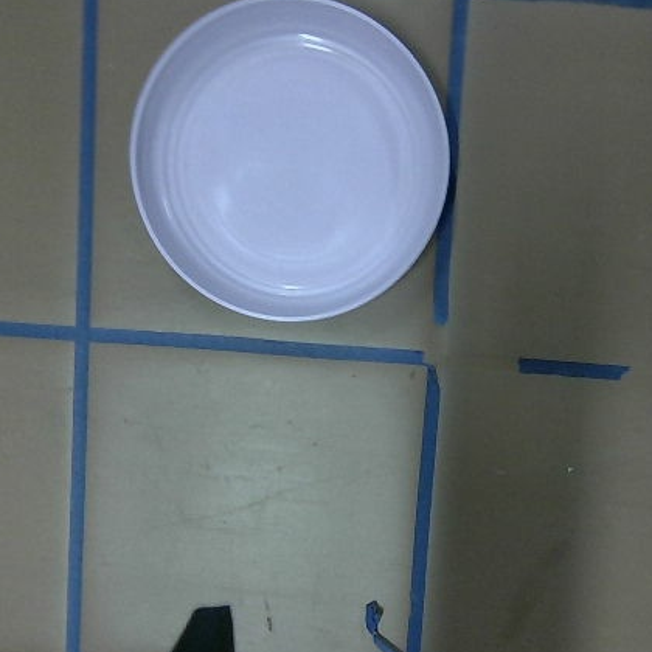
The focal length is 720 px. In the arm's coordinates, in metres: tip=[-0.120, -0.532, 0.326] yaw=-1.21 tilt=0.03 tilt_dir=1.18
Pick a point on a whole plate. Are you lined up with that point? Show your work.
Whole plate: pixel (291, 154)
Going straight down, the gripper lands at: (429, 397)
Gap right in the image ≈ -0.088 m
Gap up in the image ≈ 0.163 m
Image right, in the arm's axes = (cos(yaw), sin(yaw)) = (cos(-1.21), sin(-1.21)) = (0.353, -0.936)
Image up, in the arm's axes = (-sin(yaw), cos(yaw)) = (0.936, 0.353)
Move = gap right * image right + gap up * image up = -0.088 * (0.353, -0.936) + 0.163 * (0.936, 0.353) = (0.122, 0.140) m
Target = tip + move = (-0.120, -0.532) + (0.122, 0.140) = (0.002, -0.392) m
Distance to move = sqrt(0.122^2 + 0.140^2) = 0.186 m
Lined up (within 0.02 m)? 0.186 >= 0.02, so no
